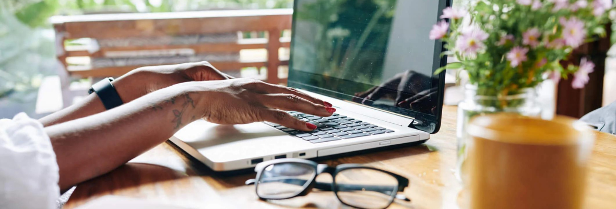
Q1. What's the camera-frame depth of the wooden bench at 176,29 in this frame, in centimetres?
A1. 206.1 centimetres

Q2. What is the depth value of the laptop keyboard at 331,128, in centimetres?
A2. 76.8 centimetres

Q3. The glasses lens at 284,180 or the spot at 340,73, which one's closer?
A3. the glasses lens at 284,180

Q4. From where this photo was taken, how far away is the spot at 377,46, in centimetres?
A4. 85.4 centimetres

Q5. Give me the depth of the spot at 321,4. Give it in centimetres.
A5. 100.7 centimetres

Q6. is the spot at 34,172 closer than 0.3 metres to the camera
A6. nope

